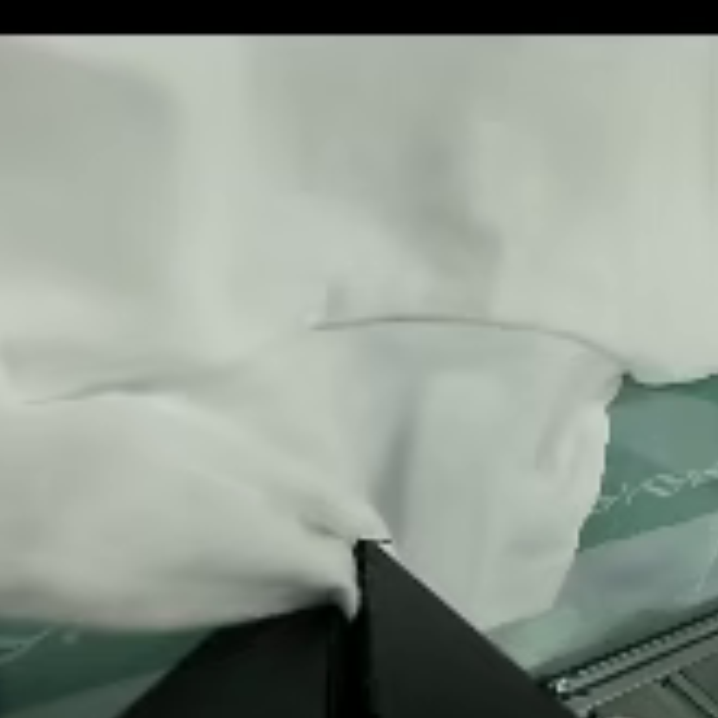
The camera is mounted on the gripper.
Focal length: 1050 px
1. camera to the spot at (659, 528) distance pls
around 13 inches
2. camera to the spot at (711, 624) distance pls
around 15 inches
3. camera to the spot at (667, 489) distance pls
around 12 inches
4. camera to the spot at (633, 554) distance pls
around 13 inches
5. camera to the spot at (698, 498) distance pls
around 13 inches
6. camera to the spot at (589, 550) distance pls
around 12 inches
